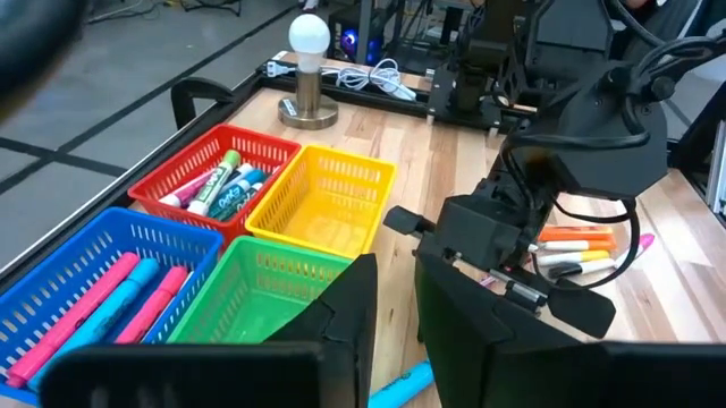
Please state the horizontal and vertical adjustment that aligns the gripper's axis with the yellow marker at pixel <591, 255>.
right: 24.4 centimetres, down: 13.6 centimetres
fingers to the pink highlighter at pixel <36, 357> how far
30.2 centimetres
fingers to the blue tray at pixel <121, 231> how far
31.9 centimetres
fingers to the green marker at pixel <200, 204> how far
31.8 centimetres
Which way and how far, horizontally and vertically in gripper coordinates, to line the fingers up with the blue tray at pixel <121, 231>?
left: 23.1 centimetres, down: 7.8 centimetres
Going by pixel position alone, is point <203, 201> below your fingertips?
no
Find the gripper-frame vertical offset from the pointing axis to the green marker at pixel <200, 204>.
down: 6.9 centimetres
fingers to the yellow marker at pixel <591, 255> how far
38.9 centimetres
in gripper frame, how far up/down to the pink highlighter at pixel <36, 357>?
down: 13.5 centimetres
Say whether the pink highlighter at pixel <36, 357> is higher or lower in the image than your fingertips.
lower
